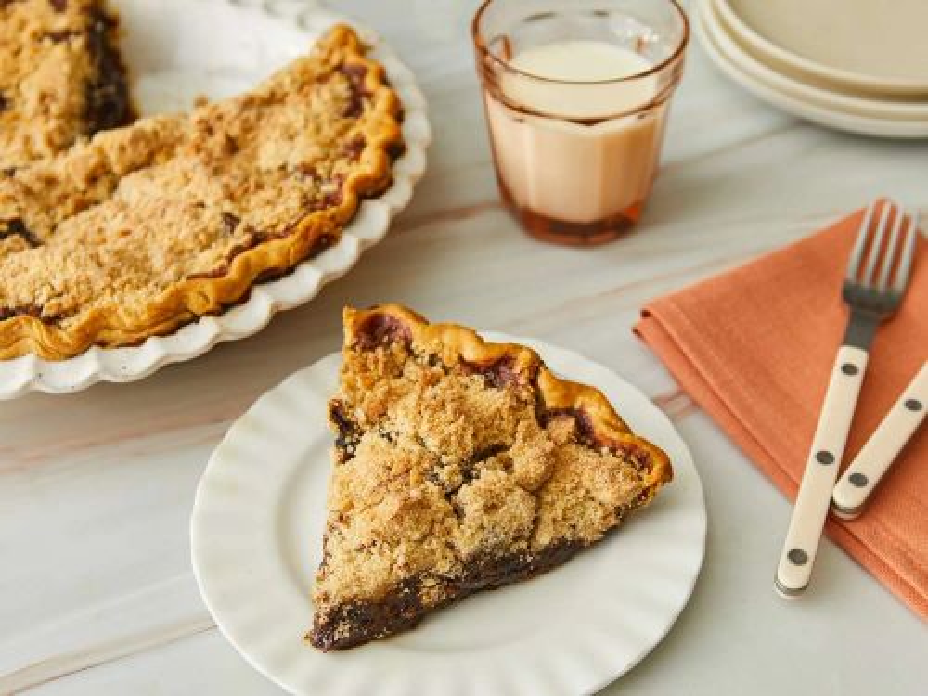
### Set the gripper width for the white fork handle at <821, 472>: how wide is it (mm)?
That'd be about 12 mm.

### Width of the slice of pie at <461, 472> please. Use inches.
About 4.5 in across.

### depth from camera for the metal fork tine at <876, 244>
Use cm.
It's about 72.7 cm away.

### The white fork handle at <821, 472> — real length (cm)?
That's around 9.6 cm.

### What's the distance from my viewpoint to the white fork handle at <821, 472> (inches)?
Depth: 25.0 in.

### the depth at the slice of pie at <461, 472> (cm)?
Maybe 62.3 cm.

